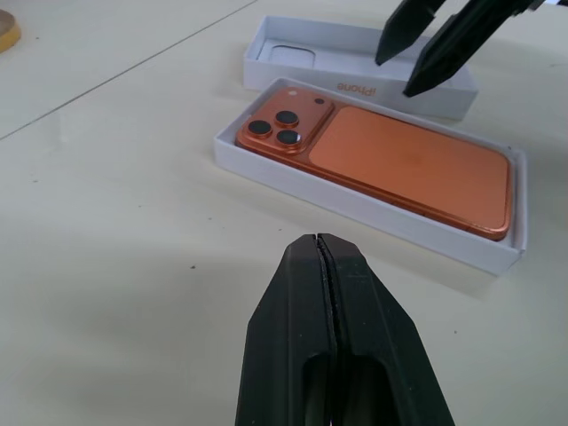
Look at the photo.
[INFO] distance camera to point x=465, y=114: 10.6in.
[INFO] camera proximity point x=335, y=94 vs point x=417, y=212: Point x=417, y=212.
[INFO] spatial distance point x=465, y=114 to point x=508, y=285: 5.9in.
[INFO] depth of point x=508, y=285: 6.8in.
[INFO] point x=213, y=268 vs point x=335, y=350 depth delta: 4.2in.
[INFO] depth reading for point x=311, y=176: 7.5in.
[INFO] d(point x=335, y=94, point x=335, y=350): 8.5in.
